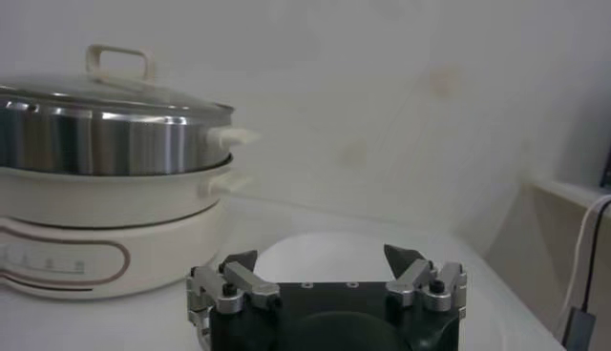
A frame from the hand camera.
Query: the depth at pixel (370, 150)?
Result: 727 mm
Query: Is pixel (530, 320) more distant from the camera than 800 mm?
Result: No
Query: Pixel (530, 320) from pixel (143, 217), distance?
Result: 504 mm
Query: Could you figure out which of pixel (506, 197) and pixel (143, 217) is farther away?
Result: Pixel (506, 197)
Query: Distance of pixel (370, 150) relative to pixel (72, 49)?
Result: 746 mm
Query: Measure pixel (506, 197) to pixel (397, 161), straight line.
Result: 267 mm
Query: Please report the distance between the lens and pixel (469, 181).
Result: 724 mm
